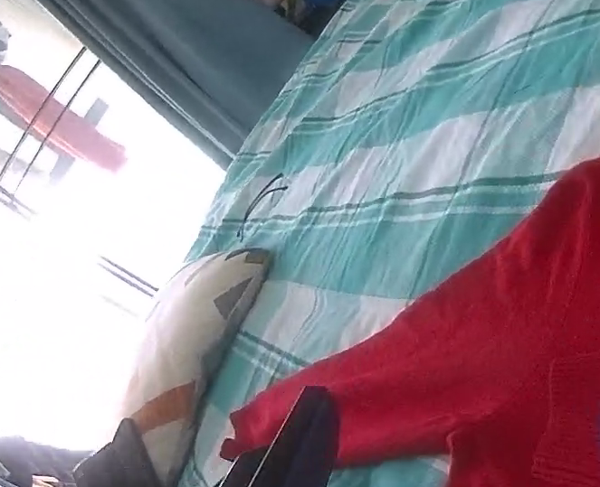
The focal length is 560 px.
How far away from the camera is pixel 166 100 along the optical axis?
1.97m

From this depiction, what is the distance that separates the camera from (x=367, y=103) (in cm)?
72.4

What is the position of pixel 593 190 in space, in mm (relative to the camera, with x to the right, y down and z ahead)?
(157, -30, 270)

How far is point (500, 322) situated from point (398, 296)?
0.13m

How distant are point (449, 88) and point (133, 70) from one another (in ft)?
5.40

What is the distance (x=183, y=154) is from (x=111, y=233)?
0.79 metres

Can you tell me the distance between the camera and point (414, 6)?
81.1 centimetres

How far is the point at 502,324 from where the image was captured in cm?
29.3

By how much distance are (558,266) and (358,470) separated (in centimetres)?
19.4

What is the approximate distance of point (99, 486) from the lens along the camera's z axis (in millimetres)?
591

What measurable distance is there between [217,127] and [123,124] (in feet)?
3.07

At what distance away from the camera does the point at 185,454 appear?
2.184 ft

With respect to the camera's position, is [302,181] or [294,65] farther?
[294,65]

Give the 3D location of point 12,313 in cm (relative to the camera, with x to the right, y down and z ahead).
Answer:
(-141.8, 30.9, 241.6)

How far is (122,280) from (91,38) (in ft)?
3.43

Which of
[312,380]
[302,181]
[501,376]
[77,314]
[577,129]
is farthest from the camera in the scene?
[77,314]

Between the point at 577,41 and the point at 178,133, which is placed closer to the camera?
the point at 577,41

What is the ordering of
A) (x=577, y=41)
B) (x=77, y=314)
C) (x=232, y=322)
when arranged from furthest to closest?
(x=77, y=314), (x=232, y=322), (x=577, y=41)

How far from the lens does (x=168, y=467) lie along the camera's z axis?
0.66 meters

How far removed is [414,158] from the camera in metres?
0.51

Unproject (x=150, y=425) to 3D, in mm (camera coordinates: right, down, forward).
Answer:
(-207, 230, 688)

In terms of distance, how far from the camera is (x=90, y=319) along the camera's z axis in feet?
8.46
